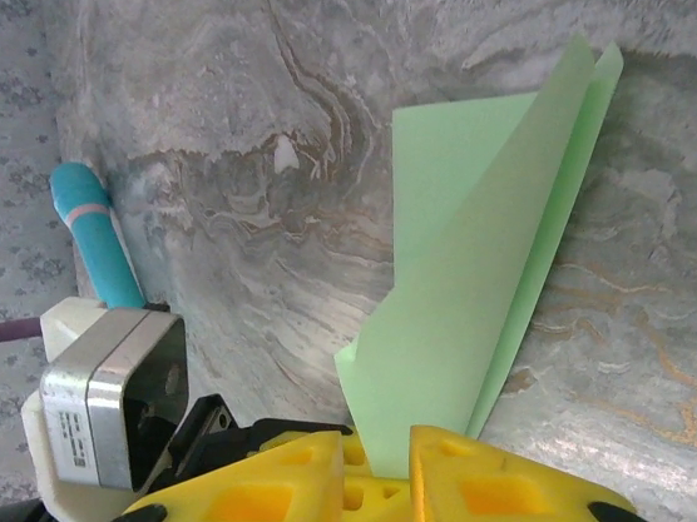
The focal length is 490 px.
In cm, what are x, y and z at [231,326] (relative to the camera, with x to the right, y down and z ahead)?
(-7.2, 4.1, 30.7)

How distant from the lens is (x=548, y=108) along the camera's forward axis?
114 mm

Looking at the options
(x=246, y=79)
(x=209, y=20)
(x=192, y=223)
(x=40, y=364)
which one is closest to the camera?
(x=246, y=79)

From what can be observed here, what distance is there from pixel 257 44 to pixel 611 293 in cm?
20.6

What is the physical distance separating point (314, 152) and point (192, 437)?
0.132 metres

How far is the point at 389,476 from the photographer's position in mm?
164

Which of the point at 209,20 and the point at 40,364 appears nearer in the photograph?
the point at 209,20

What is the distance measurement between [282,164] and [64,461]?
155 mm

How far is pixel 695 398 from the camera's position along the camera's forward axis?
0.113 m

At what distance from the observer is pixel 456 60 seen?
157 mm

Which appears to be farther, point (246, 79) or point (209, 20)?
point (209, 20)

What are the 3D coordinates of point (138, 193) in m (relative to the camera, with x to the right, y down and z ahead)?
(-0.177, -0.057, 0.421)

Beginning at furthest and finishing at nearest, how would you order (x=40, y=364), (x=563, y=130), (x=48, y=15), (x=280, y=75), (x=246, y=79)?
(x=40, y=364), (x=48, y=15), (x=246, y=79), (x=280, y=75), (x=563, y=130)

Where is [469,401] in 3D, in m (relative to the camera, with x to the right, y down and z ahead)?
(0.038, 0.044, 0.150)

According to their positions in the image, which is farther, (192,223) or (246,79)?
(192,223)

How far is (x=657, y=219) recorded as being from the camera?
116 mm

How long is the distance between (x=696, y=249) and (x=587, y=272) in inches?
1.05

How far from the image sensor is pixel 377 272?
19.7cm

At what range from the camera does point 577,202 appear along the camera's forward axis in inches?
5.15

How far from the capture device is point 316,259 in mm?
229

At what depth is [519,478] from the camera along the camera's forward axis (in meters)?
0.069

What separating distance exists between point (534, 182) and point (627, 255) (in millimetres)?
31

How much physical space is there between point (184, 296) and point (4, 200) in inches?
17.41
